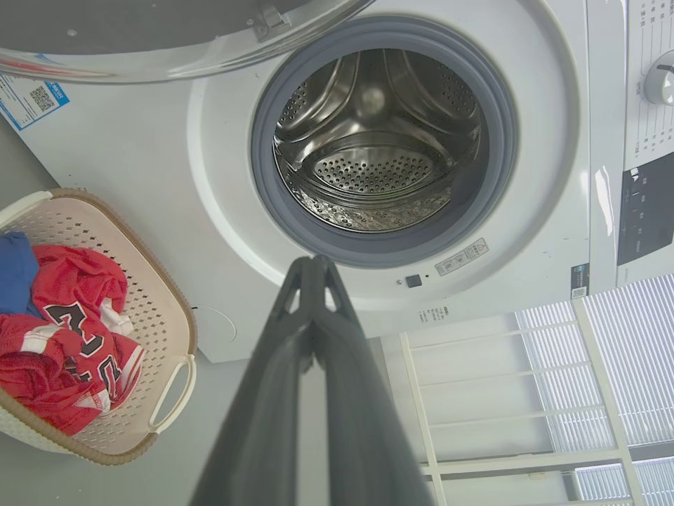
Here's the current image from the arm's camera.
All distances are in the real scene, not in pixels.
Input: How far would I have to move to get from the spot at (123, 450) to the spot at (97, 283) in a straight line?
Output: Roughly 217 mm.
Input: Distance of the spot at (628, 391) relative to the spot at (120, 92)?
Output: Roughly 2040 mm.
Input: How far away does the spot at (425, 360) sit from the point where this was shot?
Output: Roughly 1861 mm.
Input: What distance is the spot at (97, 283) from the camera at?
Output: Roughly 460 mm.
Input: Range to the spot at (123, 450)?
Output: Roughly 392 mm.
